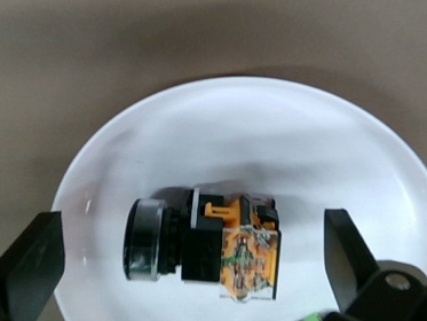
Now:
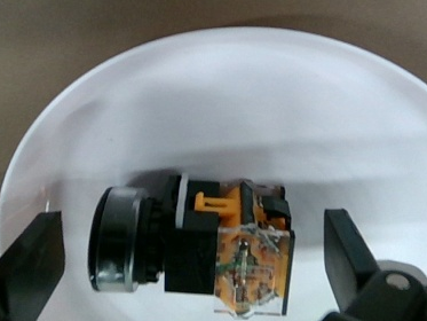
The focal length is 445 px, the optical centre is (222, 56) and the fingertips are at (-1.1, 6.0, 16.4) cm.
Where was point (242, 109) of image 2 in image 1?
[242, 139]
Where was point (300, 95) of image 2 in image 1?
[286, 128]
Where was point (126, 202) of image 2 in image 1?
[151, 210]
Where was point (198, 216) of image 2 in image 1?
[207, 220]
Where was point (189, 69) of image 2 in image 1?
[201, 107]
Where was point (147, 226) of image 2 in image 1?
[168, 228]
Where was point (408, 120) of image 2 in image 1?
[369, 148]
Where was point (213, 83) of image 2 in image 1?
[219, 118]
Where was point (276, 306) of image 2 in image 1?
[268, 292]
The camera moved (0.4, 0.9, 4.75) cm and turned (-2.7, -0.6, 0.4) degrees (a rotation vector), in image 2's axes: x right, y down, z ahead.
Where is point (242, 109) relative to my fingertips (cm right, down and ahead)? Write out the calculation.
Match in image 1: (242, 139)
Lens distortion: small
Corrected for the turn = (242, 139) rotated by (2.7, 0.6, -0.4) degrees = (247, 117)
Shift in y = 117 - 109 = 8 px, too small to triangulate
Depth ≈ 15.5 cm
Right of the camera = (x - centre x) · depth / focal length = (242 - 222) · 15.5 / 445 = 0.7 cm
Down from the camera = (y - centre y) · depth / focal length = (109 - 56) · 15.5 / 445 = 1.8 cm
From the fingertips = (right, down, depth) - fingertips = (0.7, 1.8, 15.5) - (-1.1, 6.0, 16.4) = (1.8, -4.2, -0.9) cm
Would closing now pinch that exact spot? no
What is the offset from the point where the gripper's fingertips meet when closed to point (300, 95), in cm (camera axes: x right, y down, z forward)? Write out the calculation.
Match in image 1: (286, 128)
Lens distortion: small
Corrected for the turn = (286, 128) rotated by (2.7, 0.6, -0.4) degrees = (291, 106)
Shift in y = 106 - 95 = 11 px
Pixels from centre = 106 - 56 = 50 px
Depth = (focal length · move down - pixels from centre · move ahead) / shift = (445 · 0.9 - 50 · 4.75) / 11 = (400.5 - 237.5) / 11 = 163 / 11 = 14.8 cm
Right of the camera = (x - centre x) · depth / focal length = (300 - 222) · 14.8 / 445 = 2.6 cm
Down from the camera = (y - centre y) · depth / focal length = (95 - 56) · 14.8 / 445 = 1.3 cm
From the fingertips = (right, down, depth) - fingertips = (2.6, 1.3, 14.8) - (-1.1, 6.0, 16.4) = (3.7, -4.7, -1.6) cm
Would closing now pinch that exact spot? no
